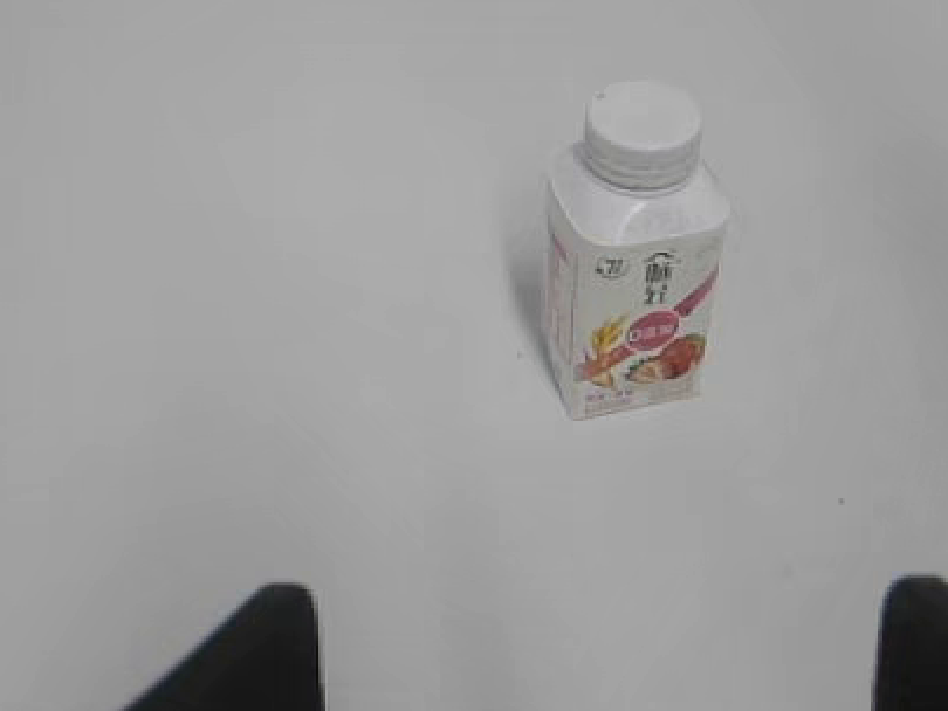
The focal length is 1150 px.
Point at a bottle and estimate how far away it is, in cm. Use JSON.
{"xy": [633, 300], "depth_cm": 36.3}
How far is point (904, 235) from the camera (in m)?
0.51
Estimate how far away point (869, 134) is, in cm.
55.3
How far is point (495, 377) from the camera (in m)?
0.45
